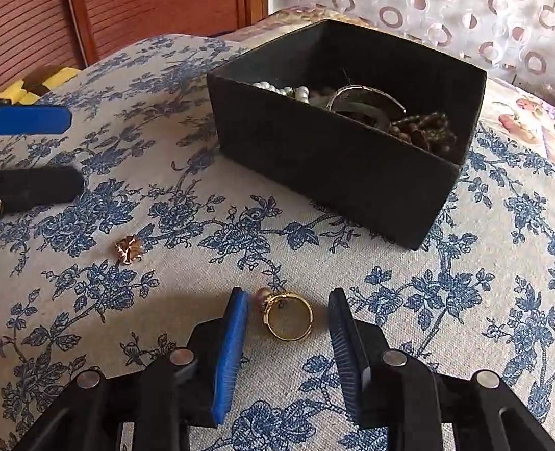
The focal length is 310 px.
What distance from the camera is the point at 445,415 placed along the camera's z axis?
60 mm

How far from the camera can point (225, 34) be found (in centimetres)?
106.2

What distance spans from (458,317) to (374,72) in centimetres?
17.7

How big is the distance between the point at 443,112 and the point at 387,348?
0.608 ft

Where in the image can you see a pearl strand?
(289,91)

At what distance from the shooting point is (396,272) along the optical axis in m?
0.138

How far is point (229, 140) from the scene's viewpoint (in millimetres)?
172

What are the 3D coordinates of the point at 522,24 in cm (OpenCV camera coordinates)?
(136.8, -113.0, 108.0)

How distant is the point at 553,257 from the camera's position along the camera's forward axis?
0.135m

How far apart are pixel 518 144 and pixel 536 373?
0.184m

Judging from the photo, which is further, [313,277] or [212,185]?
[212,185]

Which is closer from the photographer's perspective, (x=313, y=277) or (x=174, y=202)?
(x=313, y=277)

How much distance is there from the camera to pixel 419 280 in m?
0.135

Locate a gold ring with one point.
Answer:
[289, 316]

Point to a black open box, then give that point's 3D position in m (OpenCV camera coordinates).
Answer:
(329, 153), at (0.023, -0.031, 0.133)

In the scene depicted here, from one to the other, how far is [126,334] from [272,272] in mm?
73

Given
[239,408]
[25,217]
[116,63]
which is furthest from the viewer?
[116,63]

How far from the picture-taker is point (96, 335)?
0.397 feet

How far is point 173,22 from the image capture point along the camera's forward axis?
87.7 cm

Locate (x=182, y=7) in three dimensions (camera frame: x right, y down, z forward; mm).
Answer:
(-339, -758, 872)
